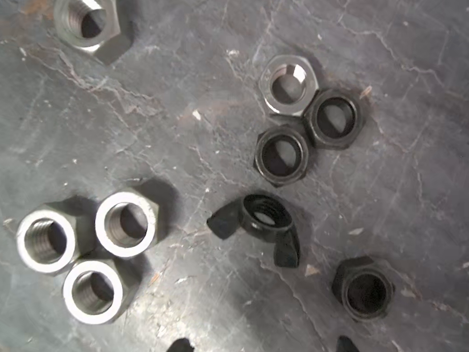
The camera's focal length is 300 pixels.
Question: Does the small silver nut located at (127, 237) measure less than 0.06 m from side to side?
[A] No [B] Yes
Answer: B

